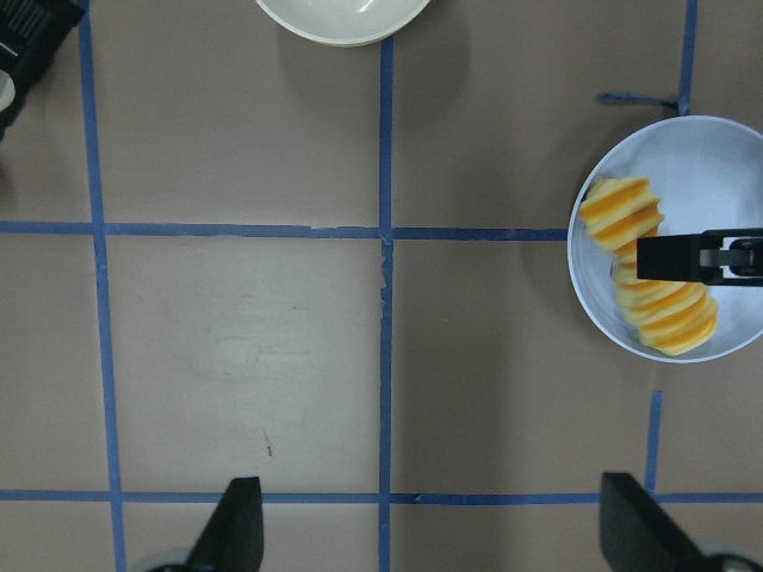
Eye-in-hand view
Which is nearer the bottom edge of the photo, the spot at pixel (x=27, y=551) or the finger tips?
The spot at pixel (x=27, y=551)
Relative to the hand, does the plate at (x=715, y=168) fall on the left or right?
Right
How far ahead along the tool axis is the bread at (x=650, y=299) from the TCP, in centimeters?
About 28.1 centimeters
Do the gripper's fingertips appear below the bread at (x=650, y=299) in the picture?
Yes
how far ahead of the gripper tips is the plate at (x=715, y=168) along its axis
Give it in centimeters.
About 31.7 centimeters
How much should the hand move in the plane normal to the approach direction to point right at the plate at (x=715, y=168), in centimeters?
26.1 centimeters right, then 12.2 centimeters up
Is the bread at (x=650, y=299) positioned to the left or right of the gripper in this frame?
Right
